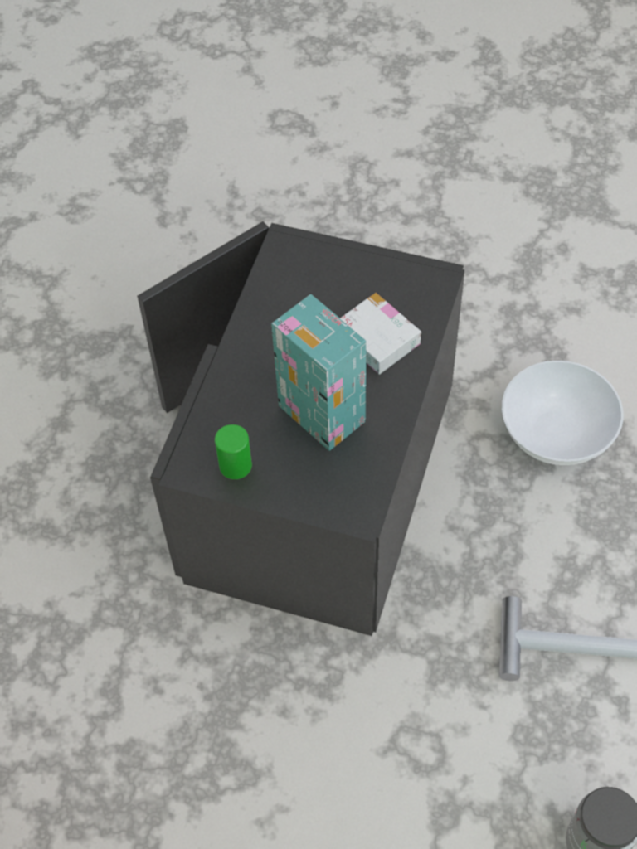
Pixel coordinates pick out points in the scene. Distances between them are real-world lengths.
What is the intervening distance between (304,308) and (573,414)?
1.965ft

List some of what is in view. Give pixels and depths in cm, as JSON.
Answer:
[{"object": "box", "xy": [320, 371], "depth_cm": 148.7}, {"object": "hammer", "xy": [549, 642], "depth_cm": 174.4}]

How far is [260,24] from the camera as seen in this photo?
2434 millimetres

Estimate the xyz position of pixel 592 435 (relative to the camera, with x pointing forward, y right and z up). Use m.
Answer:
(1.930, 0.399, -0.016)

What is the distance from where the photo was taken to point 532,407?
196.0cm

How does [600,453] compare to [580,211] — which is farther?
[580,211]

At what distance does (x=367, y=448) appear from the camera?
5.309 ft

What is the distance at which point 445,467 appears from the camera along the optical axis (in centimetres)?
191.9

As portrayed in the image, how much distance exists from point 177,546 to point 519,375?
0.57 meters

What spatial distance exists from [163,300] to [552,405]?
602mm

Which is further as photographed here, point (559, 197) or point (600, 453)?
point (559, 197)

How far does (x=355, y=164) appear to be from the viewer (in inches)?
88.25

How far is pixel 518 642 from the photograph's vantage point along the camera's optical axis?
5.729 feet

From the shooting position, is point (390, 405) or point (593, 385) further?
point (593, 385)

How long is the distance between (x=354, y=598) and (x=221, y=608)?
0.21 meters

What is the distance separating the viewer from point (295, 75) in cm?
236.1

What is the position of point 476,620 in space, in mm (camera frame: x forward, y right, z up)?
(1789, 213, -265)

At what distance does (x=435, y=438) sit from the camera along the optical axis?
194.4 centimetres
